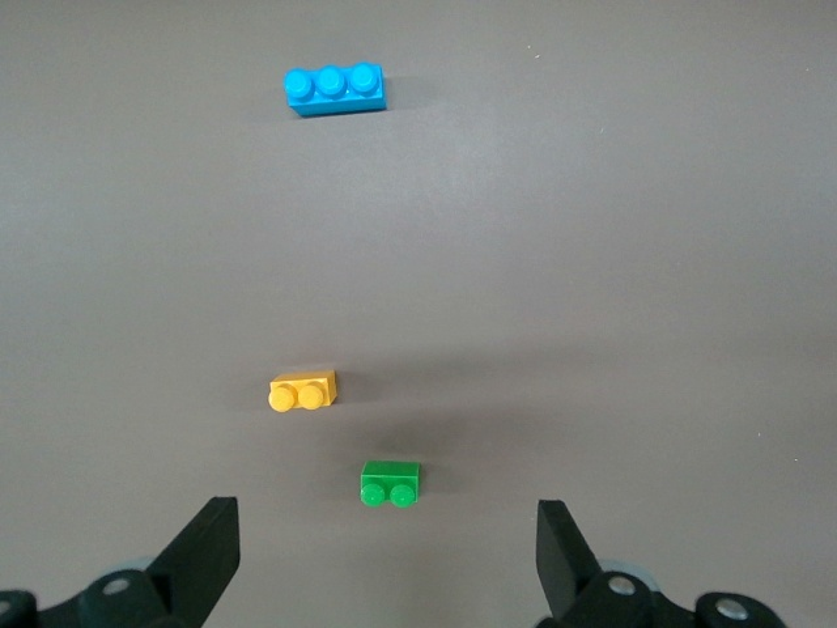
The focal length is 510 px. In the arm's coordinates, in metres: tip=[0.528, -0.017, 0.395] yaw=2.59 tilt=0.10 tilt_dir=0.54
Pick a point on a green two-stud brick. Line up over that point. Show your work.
Green two-stud brick: at (387, 480)
Spot straight below the gripper: (429, 312)
Offset right in the image ≈ -0.046 m
Offset up in the image ≈ -0.176 m
Image right, in the arm's axes = (cos(yaw), sin(yaw)) = (cos(2.59), sin(2.59)) = (-0.852, 0.524)
Image up, in the arm's axes = (-sin(yaw), cos(yaw)) = (-0.524, -0.852)
Move = offset right × image right + offset up × image up = -0.046 × (-0.852, 0.524) + (-0.176) × (-0.524, -0.852) = (0.131, 0.126) m
Target = tip + move = (0.528, -0.017) + (0.131, 0.126) = (0.659, 0.109) m
Distance to move = √(0.131² + 0.126²) = 0.182 m
Lined up before moving (within 0.02 m)? 0.182 ≥ 0.02, so no
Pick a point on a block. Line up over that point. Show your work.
Block: at (330, 90)
Spot straight below the gripper: (429, 312)
Offset right in the image ≈ -0.091 m
Offset up in the image ≈ 0.225 m
Image right, in the arm's axes = (cos(yaw), sin(yaw)) = (cos(2.59), sin(2.59)) = (-0.852, 0.524)
Image up, in the arm's axes = (-sin(yaw), cos(yaw)) = (-0.524, -0.852)
Move = offset right × image right + offset up × image up = -0.091 × (-0.852, 0.524) + 0.225 × (-0.524, -0.852) = (-0.040, -0.239) m
Target = tip + move = (0.528, -0.017) + (-0.040, -0.239) = (0.488, -0.256) m
Distance to move = √((-0.040)² + (-0.239)²) = 0.242 m
Lined up before moving (within 0.02 m)? 0.242 ≥ 0.02, so no
